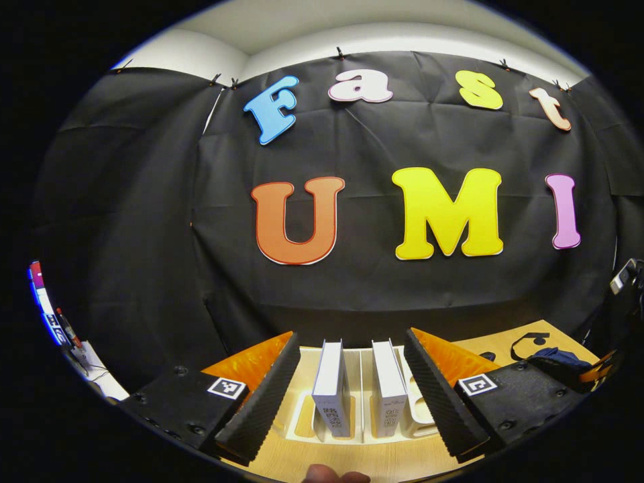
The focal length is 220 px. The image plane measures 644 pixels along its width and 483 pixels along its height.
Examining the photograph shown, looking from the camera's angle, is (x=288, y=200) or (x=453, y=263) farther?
(x=288, y=200)

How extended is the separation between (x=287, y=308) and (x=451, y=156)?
0.749 m

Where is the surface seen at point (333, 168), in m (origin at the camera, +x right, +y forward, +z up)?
(0.027, 0.601, 0.249)

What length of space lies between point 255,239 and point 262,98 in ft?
2.098

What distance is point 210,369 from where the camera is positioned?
0.084 m

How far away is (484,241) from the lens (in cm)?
48.1

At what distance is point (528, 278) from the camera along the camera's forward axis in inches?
16.31

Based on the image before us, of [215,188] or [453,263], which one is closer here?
[453,263]

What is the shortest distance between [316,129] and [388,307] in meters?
0.668

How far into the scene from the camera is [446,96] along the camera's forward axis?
1.535ft

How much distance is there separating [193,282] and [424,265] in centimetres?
80.4

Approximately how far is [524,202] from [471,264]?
0.294 meters

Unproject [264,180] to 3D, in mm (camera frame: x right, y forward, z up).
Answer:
(-193, 654, 225)

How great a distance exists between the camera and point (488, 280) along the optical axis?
481 millimetres

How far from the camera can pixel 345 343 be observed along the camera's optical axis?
631 mm

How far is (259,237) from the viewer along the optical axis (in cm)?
67.2

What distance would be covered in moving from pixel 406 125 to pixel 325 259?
0.538 meters

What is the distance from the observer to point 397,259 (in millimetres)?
570

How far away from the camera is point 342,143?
23.08 inches

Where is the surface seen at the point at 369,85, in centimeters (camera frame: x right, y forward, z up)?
(13.6, 54.0, 62.4)

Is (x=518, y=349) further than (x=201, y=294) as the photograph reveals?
No
